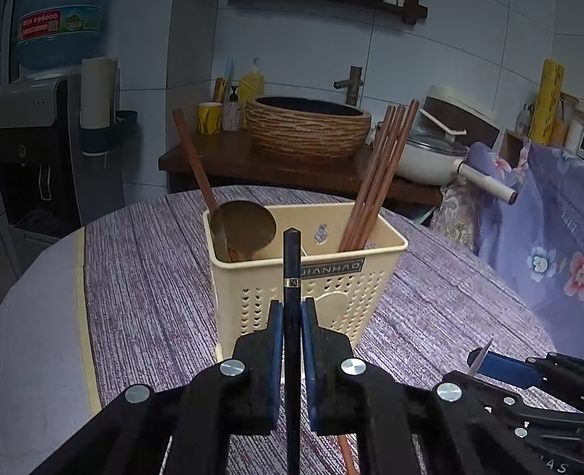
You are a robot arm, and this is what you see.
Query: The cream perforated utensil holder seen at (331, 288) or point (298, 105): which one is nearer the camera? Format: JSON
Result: {"value": "cream perforated utensil holder seen at (331, 288)"}
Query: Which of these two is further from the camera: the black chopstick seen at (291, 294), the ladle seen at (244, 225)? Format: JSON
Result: {"value": "ladle"}
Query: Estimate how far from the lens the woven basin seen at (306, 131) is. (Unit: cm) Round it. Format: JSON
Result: {"value_cm": 74}
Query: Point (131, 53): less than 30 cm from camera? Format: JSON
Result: {"value": false}
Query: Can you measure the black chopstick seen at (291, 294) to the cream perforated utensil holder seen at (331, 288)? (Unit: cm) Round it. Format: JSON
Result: {"value_cm": 10}
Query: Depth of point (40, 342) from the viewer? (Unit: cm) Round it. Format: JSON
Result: {"value_cm": 24}
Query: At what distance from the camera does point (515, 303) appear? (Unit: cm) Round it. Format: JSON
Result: {"value_cm": 40}
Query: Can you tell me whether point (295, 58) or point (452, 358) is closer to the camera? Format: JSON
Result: {"value": "point (452, 358)"}
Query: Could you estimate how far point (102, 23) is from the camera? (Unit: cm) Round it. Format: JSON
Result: {"value_cm": 60}
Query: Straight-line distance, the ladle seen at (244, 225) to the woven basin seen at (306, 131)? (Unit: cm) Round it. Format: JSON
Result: {"value_cm": 60}
